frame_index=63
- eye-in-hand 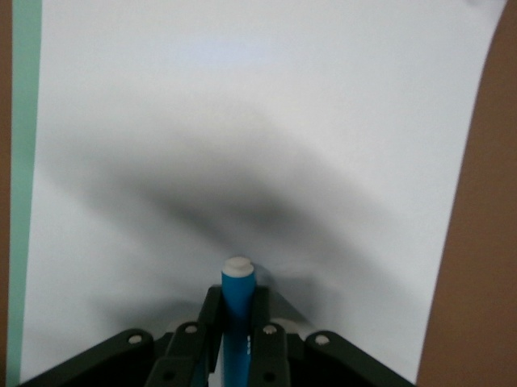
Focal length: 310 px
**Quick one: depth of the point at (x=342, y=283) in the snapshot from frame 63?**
The camera is 16.3 centimetres from the point at (x=342, y=283) in the snapshot from frame 63.

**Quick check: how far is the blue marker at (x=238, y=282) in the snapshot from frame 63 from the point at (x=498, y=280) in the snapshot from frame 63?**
About 13.9 centimetres apart.

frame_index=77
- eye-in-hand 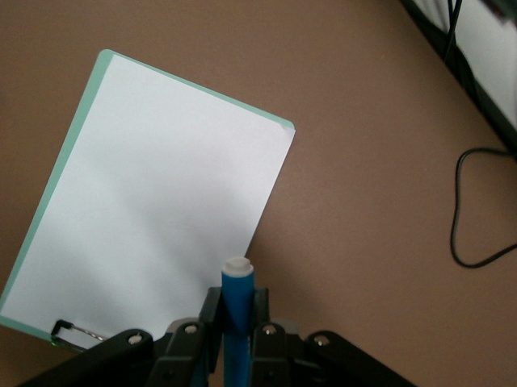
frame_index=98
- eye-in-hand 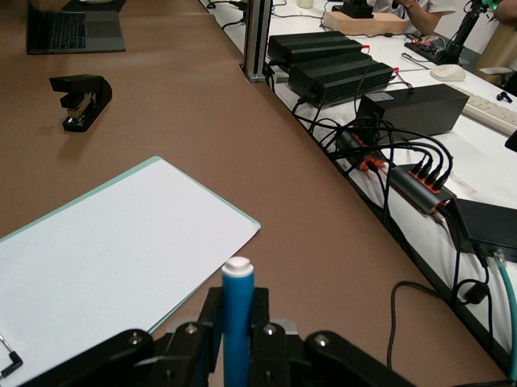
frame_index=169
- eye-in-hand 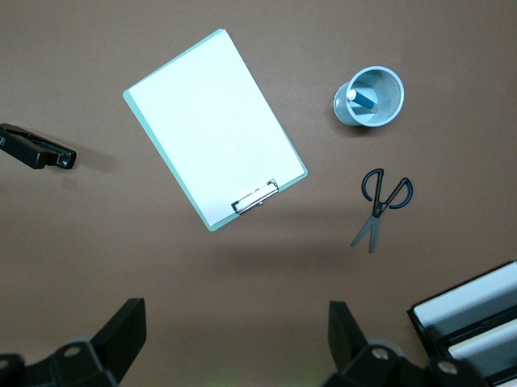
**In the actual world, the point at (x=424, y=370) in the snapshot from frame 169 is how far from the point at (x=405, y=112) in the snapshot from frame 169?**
The distance is about 55.3 centimetres.

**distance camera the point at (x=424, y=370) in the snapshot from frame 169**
Maybe 10.3 centimetres.

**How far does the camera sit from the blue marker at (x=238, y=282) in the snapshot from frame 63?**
The depth is 14.3 centimetres.

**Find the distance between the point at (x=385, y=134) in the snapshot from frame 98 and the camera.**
The depth is 54.3 centimetres.

